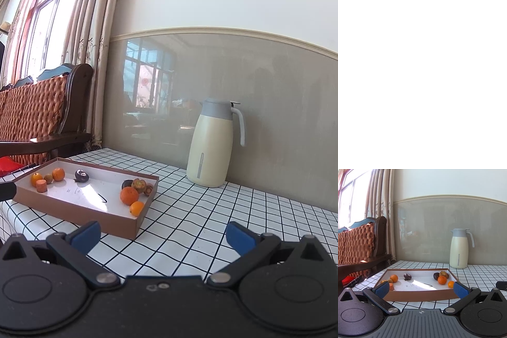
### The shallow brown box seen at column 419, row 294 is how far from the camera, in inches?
11.9 inches

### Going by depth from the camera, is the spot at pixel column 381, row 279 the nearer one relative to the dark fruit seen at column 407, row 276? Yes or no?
yes

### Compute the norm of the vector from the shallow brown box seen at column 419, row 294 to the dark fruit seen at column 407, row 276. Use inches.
6.8 inches

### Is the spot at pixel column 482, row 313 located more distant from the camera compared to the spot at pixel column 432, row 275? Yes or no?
no

